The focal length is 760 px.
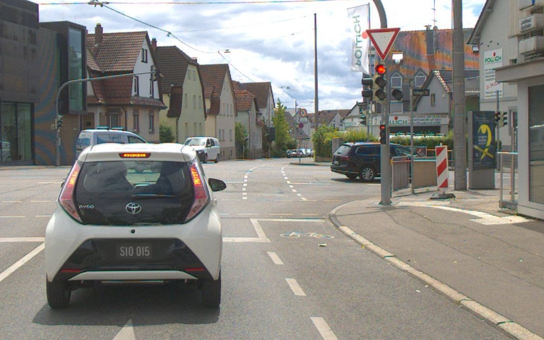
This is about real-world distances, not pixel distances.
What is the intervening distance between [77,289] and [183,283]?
978mm

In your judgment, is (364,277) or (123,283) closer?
(123,283)

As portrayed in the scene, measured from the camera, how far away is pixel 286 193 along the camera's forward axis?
75.3 feet

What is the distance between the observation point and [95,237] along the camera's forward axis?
258 inches

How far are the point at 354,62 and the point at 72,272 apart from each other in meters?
51.5

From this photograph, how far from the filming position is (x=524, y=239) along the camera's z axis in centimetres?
1124

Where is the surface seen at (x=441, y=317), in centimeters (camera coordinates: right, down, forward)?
(154, 128, 707)

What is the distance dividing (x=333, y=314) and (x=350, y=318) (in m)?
0.15

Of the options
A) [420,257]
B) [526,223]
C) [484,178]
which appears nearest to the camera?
[420,257]

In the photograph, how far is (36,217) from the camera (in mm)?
15224

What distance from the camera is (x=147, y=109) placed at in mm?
67399

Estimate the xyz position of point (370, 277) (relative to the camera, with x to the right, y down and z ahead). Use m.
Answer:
(1.13, 1.19, 8.97)

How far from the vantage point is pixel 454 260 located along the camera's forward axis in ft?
32.5

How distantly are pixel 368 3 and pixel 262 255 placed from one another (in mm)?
48416

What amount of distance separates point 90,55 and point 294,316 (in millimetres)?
61433

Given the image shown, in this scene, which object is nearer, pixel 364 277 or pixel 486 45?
pixel 364 277

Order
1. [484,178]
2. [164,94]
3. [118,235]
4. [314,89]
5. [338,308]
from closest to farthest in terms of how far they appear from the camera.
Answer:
[118,235] → [338,308] → [484,178] → [314,89] → [164,94]

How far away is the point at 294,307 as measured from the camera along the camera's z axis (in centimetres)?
713

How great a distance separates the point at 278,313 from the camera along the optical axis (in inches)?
271

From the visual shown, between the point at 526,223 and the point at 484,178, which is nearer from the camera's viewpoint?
the point at 526,223

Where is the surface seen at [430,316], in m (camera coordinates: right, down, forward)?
(1.41, 1.25, 6.96)

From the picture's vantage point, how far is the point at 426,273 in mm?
9198

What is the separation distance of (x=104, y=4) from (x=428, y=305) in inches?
1071
